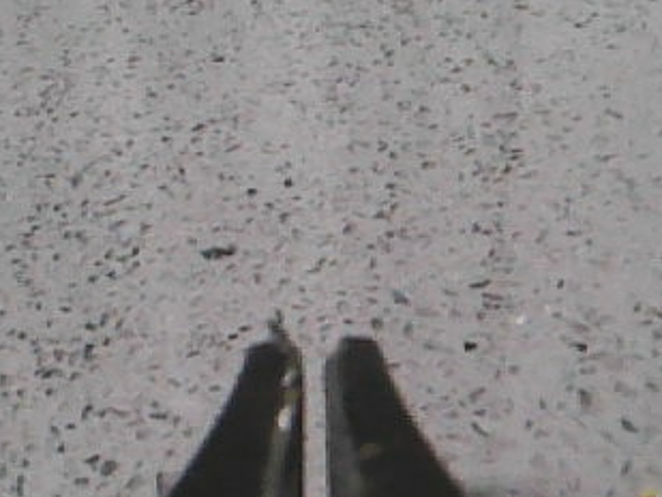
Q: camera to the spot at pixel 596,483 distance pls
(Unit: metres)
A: 0.155
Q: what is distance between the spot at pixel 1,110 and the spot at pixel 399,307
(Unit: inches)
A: 4.2
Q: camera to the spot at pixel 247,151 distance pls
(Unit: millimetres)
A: 216
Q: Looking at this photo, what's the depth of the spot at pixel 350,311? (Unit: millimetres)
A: 181
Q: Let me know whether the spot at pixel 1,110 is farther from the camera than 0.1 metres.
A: Yep
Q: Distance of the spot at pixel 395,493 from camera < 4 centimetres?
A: Nope
